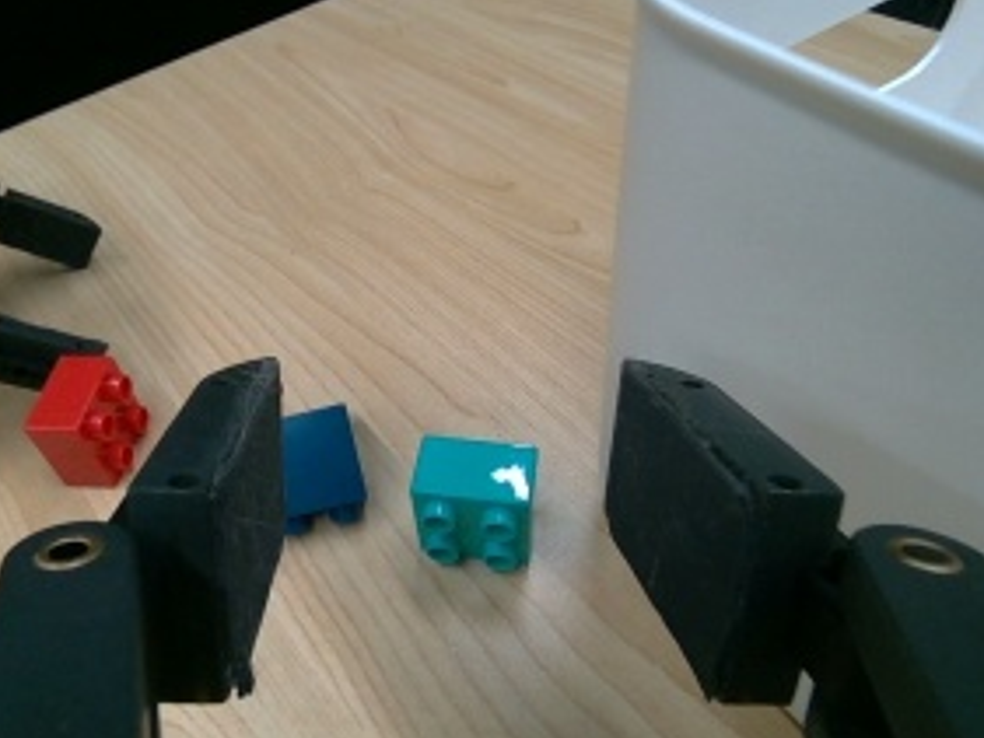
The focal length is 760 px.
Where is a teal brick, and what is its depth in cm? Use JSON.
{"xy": [477, 501], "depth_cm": 19.5}
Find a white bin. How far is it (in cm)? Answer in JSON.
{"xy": [873, 306], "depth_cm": 9.6}
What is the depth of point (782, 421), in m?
0.121
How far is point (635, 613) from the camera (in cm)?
20.1
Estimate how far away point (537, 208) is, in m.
0.324
